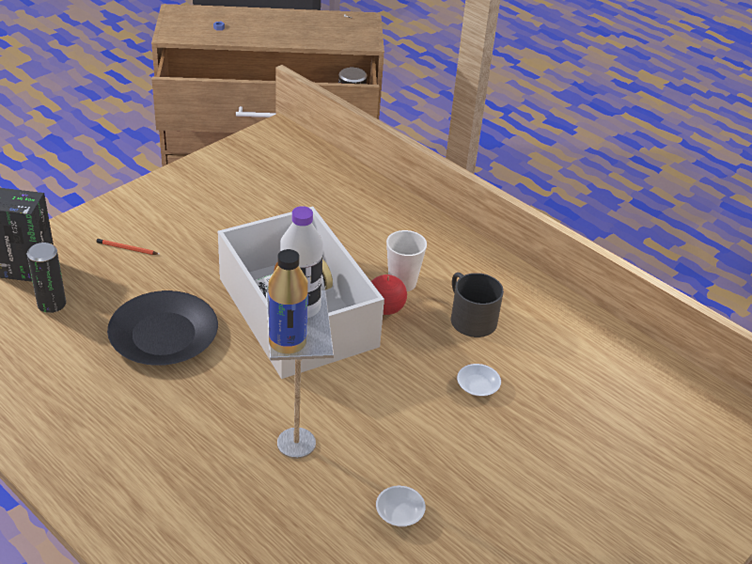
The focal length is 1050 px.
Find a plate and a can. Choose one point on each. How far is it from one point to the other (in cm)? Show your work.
Plate: pixel (163, 327), depth ~ 195.6 cm
Can: pixel (46, 277), depth ~ 191.1 cm
Difference across the image ~ 22.3 cm
Depth difference = 195.6 - 191.1 = 4.5 cm
Total distance = sqrt(difference across the image**2 + depth difference**2) = sqrt(22.3**2 + 4.5**2) = 22.7 cm
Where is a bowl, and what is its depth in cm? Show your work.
Location: (478, 380)
Edges: (457, 374), (499, 385)
Size in the image = sqrt((499 - 457)**2 + (385 - 374)**2) = 43 px
Actual size ~ 7.8 cm
Distance from the camera = focal length * actual size / size in the image = 1050 * 7.8 / 43 = 190.5 cm
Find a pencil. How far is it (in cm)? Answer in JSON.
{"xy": [126, 246], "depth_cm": 212.0}
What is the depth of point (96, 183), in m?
3.651
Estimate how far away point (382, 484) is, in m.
1.716
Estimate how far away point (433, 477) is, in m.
1.733
